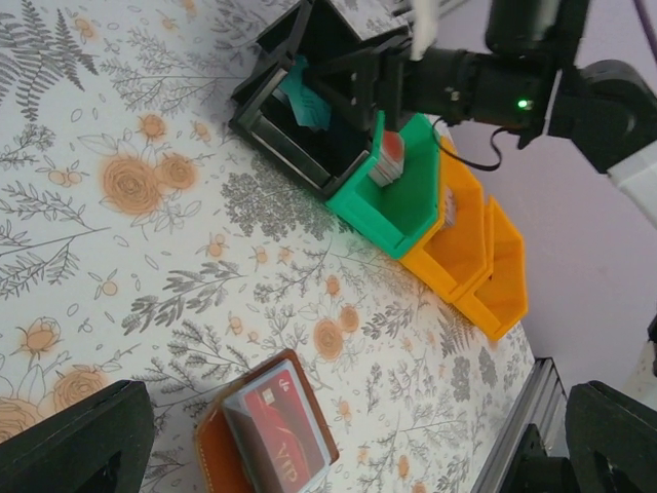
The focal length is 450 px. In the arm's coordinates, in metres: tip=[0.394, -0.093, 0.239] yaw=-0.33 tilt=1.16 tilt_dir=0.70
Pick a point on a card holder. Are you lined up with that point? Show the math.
Card holder: pixel (223, 452)
Going straight down, the gripper lands at: (29, 443)
Error right in the picture: about 0.096 m
Error up in the picture: about -0.003 m
Picture right, in the arm's axes = (cos(yaw), sin(yaw)) = (cos(-0.33), sin(-0.33)) = (0.946, -0.324)
Picture up, in the arm's axes = (-sin(yaw), cos(yaw)) = (0.324, 0.946)
Move = error right * picture right + error up * picture up = 0.096 * (0.946, -0.324) + (-0.003) * (0.324, 0.946) = (0.090, -0.034) m
Goal = tip + move = (0.394, -0.093) + (0.090, -0.034) = (0.484, -0.127) m
Length of the move = sqrt(0.090^2 + (-0.034)^2) = 0.096 m
Lined up (within 0.02 m)? 0.096 >= 0.02, so no
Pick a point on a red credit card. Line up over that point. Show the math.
Red credit card: pixel (276, 429)
Going straight down, the gripper lands at: (29, 443)
Error right in the picture: about 0.160 m
Error up in the picture: about 0.016 m
Picture right, in the arm's axes = (cos(yaw), sin(yaw)) = (cos(-0.33), sin(-0.33)) = (0.946, -0.324)
Picture up, in the arm's axes = (-sin(yaw), cos(yaw)) = (0.324, 0.946)
Move = error right * picture right + error up * picture up = 0.160 * (0.946, -0.324) + 0.016 * (0.324, 0.946) = (0.157, -0.037) m
Goal = tip + move = (0.394, -0.093) + (0.157, -0.037) = (0.551, -0.130) m
Length of the move = sqrt(0.157^2 + (-0.037)^2) = 0.161 m
Already lined up (within 0.02 m)? 0.161 >= 0.02, so no
